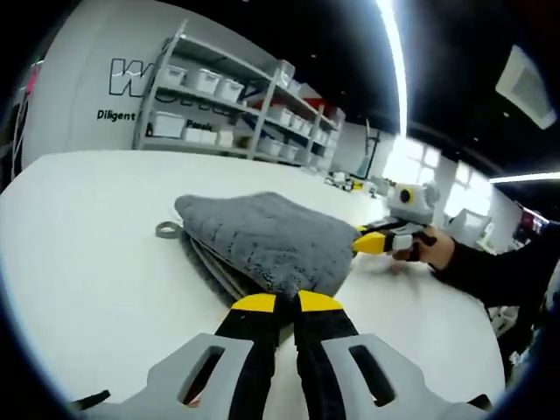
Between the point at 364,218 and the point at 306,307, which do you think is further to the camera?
the point at 364,218

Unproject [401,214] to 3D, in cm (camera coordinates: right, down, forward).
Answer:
(20.6, 1.0, 27.9)

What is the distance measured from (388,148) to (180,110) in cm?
536.7

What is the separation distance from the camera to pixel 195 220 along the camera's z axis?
0.159 metres

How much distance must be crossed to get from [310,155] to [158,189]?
3962mm

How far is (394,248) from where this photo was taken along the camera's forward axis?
0.746ft

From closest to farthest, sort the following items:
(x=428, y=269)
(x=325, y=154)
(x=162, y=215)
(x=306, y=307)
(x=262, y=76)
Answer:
(x=306, y=307), (x=162, y=215), (x=428, y=269), (x=262, y=76), (x=325, y=154)

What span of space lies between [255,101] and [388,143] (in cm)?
420.6

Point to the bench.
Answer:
(87, 236)

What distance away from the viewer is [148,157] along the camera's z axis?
0.496m

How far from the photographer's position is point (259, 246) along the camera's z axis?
0.443 feet

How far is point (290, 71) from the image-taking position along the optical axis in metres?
2.285

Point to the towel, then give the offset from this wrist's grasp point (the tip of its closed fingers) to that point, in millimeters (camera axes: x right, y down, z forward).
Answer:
[262,241], offset (-13, -26, 16)

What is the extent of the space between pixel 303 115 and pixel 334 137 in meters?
1.428

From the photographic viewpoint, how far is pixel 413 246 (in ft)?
0.894

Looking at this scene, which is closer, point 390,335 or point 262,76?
point 390,335

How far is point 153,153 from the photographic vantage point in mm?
577

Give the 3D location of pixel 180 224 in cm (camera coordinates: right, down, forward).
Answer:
(-13.8, 2.0, 22.2)

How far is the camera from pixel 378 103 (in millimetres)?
3584
